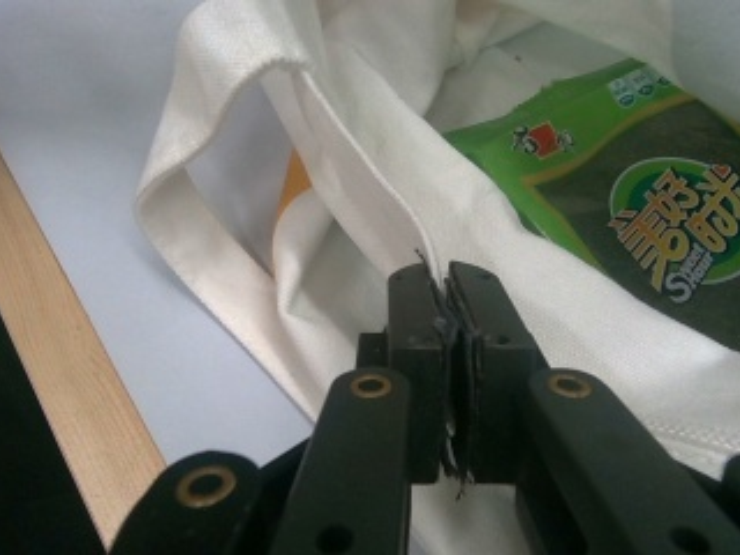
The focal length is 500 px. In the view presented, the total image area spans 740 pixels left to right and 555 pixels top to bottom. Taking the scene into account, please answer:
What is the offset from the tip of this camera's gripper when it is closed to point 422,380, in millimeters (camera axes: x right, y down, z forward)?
(-7, 9, -35)

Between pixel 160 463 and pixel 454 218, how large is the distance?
0.127 m

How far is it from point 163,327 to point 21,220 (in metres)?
0.083

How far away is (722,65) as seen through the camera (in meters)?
0.165

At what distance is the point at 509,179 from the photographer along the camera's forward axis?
6.62 inches

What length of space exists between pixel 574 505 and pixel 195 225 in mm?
163

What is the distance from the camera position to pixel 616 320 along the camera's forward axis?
9.7 centimetres

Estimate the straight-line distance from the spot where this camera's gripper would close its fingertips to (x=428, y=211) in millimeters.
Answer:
29

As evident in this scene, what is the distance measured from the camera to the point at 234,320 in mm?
179

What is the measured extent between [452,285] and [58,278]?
0.169 metres

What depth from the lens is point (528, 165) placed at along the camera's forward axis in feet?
0.560

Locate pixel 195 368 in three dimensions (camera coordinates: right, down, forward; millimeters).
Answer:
(-60, 32, 177)

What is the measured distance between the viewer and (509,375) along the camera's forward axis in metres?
0.074

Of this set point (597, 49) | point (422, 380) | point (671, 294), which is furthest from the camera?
point (597, 49)

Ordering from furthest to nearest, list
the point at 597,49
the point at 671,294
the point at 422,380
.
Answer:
the point at 597,49
the point at 671,294
the point at 422,380

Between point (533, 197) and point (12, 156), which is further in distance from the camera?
point (12, 156)

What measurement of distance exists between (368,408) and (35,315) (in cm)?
17.7

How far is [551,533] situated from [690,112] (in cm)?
17.9

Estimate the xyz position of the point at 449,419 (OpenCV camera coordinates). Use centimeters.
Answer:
(1.3, 2.3, 8.1)

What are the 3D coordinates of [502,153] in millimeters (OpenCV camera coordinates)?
(46, -43, 173)

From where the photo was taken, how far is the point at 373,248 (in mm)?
131

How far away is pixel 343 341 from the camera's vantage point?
0.166 meters

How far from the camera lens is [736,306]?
0.482 feet

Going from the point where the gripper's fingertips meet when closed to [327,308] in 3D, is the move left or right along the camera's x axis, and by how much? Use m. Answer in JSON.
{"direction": "left", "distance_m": 0.029}

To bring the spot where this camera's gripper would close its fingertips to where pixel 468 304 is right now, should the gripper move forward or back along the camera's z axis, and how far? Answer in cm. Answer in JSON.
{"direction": "back", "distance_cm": 2.6}

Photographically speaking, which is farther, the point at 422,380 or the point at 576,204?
the point at 576,204

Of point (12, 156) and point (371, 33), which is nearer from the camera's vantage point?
point (371, 33)
